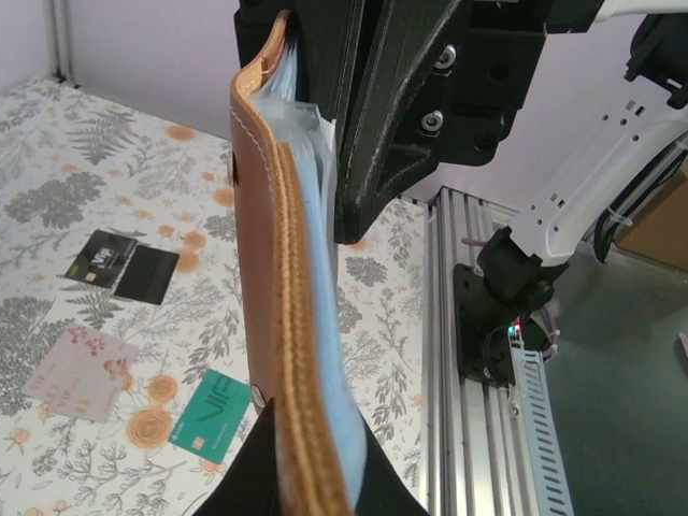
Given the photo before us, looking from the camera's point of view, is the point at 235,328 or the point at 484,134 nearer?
the point at 484,134

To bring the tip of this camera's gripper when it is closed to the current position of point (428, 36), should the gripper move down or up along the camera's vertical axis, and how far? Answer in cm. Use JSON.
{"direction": "up", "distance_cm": 8.9}

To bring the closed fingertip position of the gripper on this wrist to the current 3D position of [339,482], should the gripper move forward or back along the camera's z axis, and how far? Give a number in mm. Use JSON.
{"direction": "back", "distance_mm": 34}

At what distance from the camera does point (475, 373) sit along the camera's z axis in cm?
57.5

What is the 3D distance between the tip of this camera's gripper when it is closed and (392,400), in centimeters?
44.7

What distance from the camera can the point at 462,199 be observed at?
2.851ft

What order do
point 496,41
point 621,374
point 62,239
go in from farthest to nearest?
point 621,374
point 62,239
point 496,41

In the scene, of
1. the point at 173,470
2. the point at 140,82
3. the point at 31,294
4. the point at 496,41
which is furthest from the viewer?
the point at 140,82

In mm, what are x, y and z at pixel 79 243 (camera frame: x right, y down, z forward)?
(-317, -17, 529)

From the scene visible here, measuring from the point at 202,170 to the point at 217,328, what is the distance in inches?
11.61

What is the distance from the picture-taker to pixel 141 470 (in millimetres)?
385

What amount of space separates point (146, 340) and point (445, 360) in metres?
0.352

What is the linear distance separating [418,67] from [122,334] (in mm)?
449

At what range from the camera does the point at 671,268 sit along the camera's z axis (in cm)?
91.9

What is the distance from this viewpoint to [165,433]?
41.4cm

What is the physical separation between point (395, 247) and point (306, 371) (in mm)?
648

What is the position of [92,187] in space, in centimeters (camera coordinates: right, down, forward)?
(-34.0, -9.5, 60.1)

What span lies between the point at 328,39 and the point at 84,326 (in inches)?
17.72

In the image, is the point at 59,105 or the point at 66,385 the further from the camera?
the point at 59,105

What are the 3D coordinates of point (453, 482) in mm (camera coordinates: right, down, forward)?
(109, 225, 477)

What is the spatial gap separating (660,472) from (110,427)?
1.990 feet

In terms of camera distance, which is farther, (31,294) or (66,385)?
(31,294)

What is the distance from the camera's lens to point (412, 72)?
11.5cm

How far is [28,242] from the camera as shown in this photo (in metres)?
0.506

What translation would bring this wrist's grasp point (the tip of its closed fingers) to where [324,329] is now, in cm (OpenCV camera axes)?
(0.3, -2.2, -1.7)

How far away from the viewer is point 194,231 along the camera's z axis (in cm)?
60.4

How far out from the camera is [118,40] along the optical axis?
75.7cm
